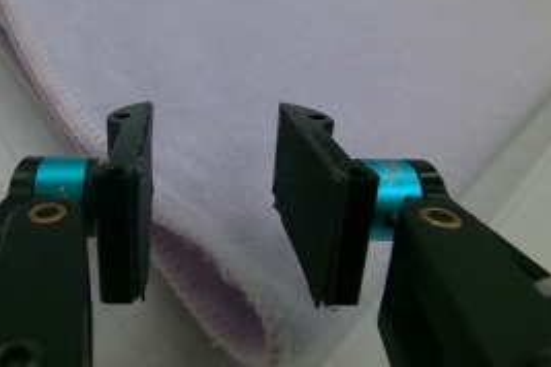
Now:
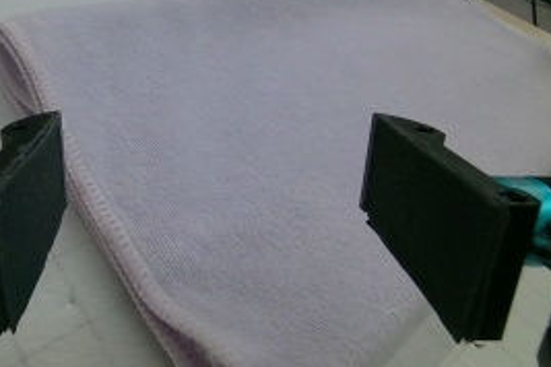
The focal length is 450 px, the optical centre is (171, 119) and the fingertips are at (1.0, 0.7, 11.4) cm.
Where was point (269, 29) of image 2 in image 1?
out of view
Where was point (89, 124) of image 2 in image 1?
[60, 29]
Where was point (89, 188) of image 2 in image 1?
[62, 97]
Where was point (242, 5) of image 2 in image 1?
out of view
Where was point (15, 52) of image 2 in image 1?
out of view
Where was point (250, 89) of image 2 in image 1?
out of view
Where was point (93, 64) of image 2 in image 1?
out of view
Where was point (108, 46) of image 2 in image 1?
out of view
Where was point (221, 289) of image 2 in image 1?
[216, 202]
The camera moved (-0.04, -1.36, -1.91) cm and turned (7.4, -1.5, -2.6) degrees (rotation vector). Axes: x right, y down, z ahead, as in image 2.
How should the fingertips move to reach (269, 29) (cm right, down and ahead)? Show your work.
Same point in image 1: out of view, so can't triangulate
Estimated depth ≈ 26.3 cm
Right of the camera = (x − centre x) × depth / focal length = (269 − 171) × 26.3 / 450 = 5.7 cm
Down from the camera = (y − centre y) × depth / focal length = (29 − 119) × 26.3 / 450 = -5.3 cm
Offset = (right, down, depth) − fingertips = (5.7, -5.3, 26.3) − (1.0, 0.7, 11.4) = (4.7, -6.0, 14.9) cm
Between the fingers? no
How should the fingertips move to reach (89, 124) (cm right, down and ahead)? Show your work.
Same point in image 1: (60, 29)
Lens distortion: small
Without the rotation = (60, 29) rotated by (-7.4, 1.5, 2.6) degrees = (77, 84)
Parallax in y = 84 − 124 = -40 px
Pixels from centre = 84 − 119 = -35 px
Depth = (focal length × move down − pixels from centre × move ahead) / parallax = (450 × (-1.36) − (-35) × (-1.91)) / (-40) = (-612 − 66.85) / (-40) = -678.85 / (-40) = 17.0 cm
Right of the camera = (x − centre x) × depth / focal length = (89 − 171) × 17.0 / 450 = -3.1 cm
Down from the camera = (y − centre y) × depth / focal length = (124 − 119) × 17.0 / 450 = 0.2 cm
Offset = (right, down, depth) − fingertips = (-3.1, 0.2, 17.0) − (1.0, 0.7, 11.4) = (-4.1, -0.5, 5.6) cm
Between the fingers? no
